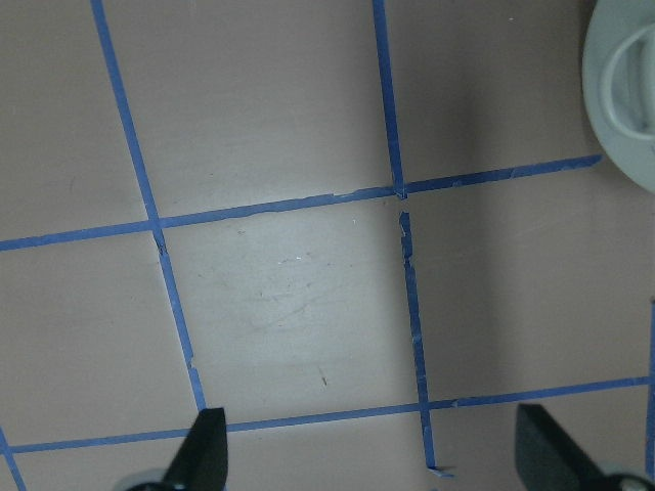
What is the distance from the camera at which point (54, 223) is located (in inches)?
18.24

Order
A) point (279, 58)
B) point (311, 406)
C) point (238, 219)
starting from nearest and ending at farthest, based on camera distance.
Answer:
point (279, 58)
point (238, 219)
point (311, 406)

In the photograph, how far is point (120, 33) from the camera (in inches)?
16.22

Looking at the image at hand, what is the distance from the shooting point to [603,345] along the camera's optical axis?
0.485 m

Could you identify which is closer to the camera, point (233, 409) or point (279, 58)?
point (279, 58)

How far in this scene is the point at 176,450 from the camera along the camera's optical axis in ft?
1.760

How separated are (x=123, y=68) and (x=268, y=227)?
19.1 centimetres

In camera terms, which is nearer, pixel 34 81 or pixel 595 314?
pixel 34 81

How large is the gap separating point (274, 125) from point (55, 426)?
41.7 centimetres

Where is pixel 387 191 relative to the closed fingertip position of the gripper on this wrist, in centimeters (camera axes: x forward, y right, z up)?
(28.5, 4.1, 11.0)

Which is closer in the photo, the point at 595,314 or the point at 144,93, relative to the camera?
the point at 144,93

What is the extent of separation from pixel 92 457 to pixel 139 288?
8.78 inches

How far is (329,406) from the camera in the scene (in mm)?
514

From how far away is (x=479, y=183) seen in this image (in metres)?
0.441

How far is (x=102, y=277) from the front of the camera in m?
0.479

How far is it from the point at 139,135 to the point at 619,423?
1.886 feet

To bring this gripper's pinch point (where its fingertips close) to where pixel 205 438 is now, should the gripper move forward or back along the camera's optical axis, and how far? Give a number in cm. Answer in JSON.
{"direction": "back", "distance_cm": 3.4}

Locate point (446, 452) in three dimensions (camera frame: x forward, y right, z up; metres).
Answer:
(0.527, 0.129, -0.228)

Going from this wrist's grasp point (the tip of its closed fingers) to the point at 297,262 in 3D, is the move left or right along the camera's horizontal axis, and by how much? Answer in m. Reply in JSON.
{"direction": "left", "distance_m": 0.045}

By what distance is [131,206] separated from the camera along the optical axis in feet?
1.497

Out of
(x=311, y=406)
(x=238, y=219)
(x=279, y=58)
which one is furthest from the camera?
(x=311, y=406)

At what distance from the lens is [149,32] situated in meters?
0.411

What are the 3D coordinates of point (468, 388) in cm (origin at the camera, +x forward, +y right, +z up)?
(50.3, 14.6, -14.9)

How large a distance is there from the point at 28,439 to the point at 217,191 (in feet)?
1.219

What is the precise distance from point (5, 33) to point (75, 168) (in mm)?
127

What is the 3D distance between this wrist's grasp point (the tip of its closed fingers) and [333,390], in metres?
0.361

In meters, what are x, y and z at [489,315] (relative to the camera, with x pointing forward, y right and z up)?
(0.479, 0.161, -0.069)
